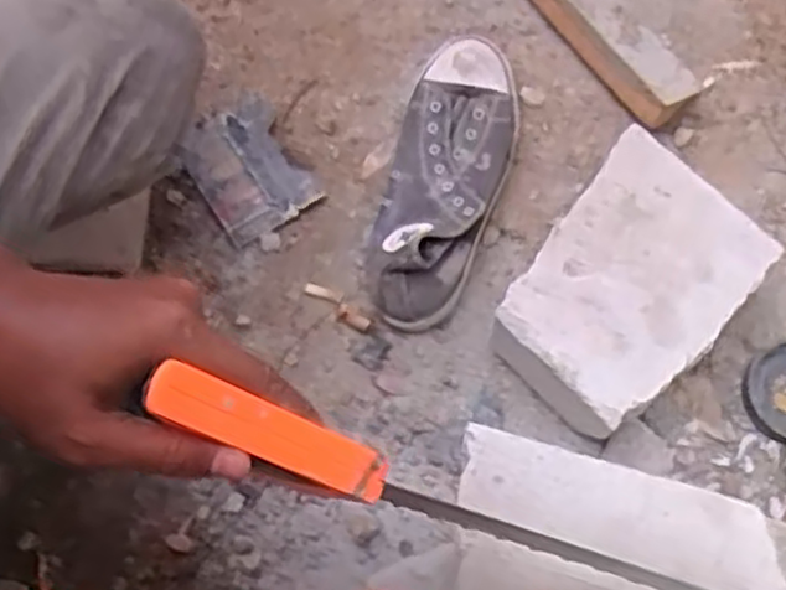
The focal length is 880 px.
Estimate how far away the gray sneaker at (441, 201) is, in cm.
74.2
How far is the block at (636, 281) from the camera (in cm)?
70.1
